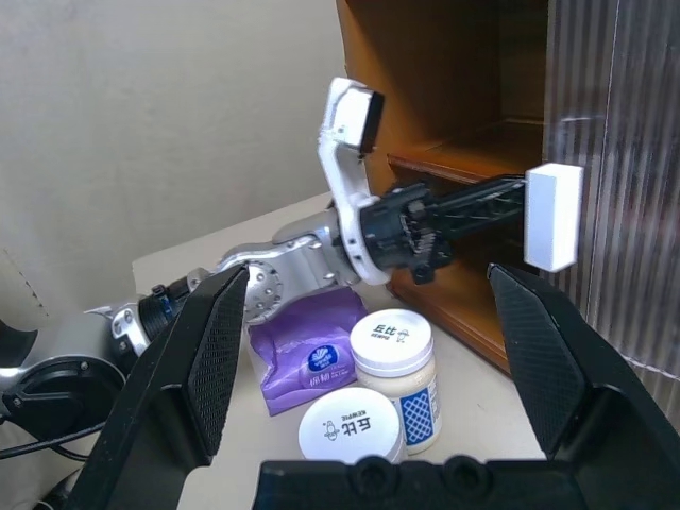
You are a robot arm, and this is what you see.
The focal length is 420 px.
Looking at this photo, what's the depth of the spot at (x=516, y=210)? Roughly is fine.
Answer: about 24 cm
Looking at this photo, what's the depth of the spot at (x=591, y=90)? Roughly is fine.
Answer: about 19 cm
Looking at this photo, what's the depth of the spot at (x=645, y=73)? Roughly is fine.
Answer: about 17 cm
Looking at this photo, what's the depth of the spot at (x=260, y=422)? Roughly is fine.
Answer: about 33 cm
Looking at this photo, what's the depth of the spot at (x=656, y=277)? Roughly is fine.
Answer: about 19 cm
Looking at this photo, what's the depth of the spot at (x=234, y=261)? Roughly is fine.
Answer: about 29 cm
